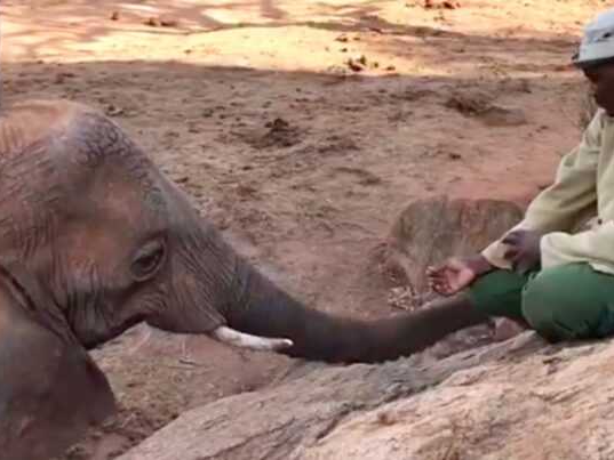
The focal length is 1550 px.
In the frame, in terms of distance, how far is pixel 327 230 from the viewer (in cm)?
785

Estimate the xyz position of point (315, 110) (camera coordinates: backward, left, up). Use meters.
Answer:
(-10.25, -0.05, 0.79)

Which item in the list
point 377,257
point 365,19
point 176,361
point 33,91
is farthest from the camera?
point 365,19

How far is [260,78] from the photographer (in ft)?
37.1

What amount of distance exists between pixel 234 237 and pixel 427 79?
4.04 meters

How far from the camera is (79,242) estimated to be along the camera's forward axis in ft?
12.5

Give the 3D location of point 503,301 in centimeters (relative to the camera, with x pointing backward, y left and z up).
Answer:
(-450, -57, -21)

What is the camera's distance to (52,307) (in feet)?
12.4

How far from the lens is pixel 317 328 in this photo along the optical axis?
4.32 meters

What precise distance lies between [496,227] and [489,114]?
3.31 metres

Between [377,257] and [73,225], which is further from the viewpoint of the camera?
[377,257]

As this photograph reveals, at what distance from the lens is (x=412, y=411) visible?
3848 mm

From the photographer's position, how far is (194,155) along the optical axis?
357 inches

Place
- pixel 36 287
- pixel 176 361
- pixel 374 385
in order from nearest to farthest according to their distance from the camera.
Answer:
pixel 36 287, pixel 374 385, pixel 176 361

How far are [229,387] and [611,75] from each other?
256 centimetres

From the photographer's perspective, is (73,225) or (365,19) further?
(365,19)

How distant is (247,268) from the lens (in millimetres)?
4320

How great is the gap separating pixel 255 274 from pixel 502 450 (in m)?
1.07

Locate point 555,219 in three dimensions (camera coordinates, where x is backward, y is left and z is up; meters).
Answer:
(-4.56, -0.73, 0.03)

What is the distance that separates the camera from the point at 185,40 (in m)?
12.8

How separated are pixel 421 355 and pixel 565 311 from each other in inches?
37.3

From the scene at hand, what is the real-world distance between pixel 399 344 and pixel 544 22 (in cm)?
1013

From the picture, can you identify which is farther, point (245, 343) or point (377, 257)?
point (377, 257)
